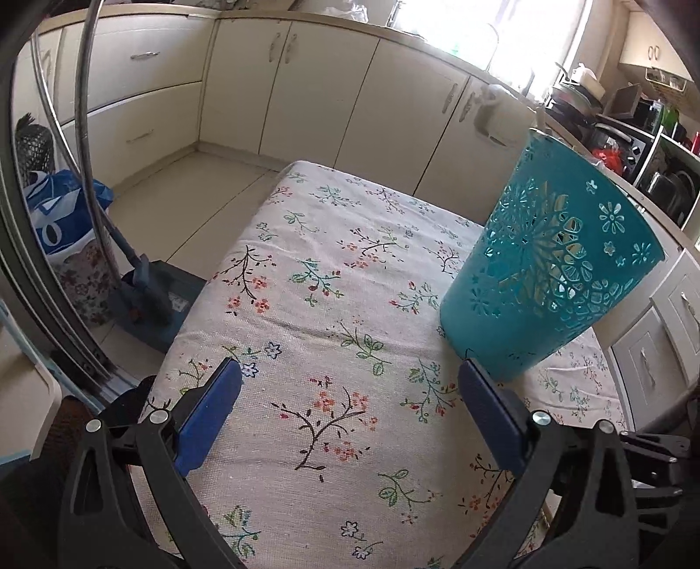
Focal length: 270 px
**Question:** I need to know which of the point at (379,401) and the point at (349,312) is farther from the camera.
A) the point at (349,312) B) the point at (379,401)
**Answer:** A

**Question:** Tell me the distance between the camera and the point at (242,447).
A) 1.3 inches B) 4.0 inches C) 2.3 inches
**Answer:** B

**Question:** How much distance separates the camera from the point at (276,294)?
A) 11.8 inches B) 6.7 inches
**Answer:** B

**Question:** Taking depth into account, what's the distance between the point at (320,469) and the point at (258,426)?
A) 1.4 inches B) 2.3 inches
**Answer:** A

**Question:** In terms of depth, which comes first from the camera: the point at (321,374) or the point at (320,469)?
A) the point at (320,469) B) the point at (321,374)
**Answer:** A

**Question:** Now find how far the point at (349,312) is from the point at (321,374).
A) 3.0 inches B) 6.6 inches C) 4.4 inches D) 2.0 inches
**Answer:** D

